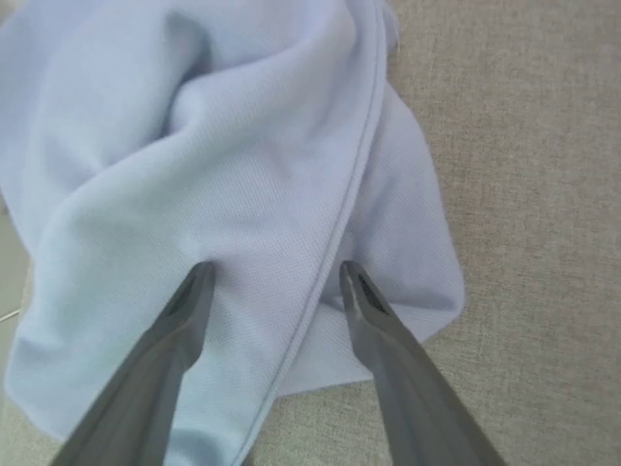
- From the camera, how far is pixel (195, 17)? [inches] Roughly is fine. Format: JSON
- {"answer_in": 4}
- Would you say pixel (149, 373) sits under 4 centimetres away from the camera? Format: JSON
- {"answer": false}
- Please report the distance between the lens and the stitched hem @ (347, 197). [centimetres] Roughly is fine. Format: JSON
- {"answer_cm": 11}
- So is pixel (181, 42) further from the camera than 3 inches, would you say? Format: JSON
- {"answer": true}
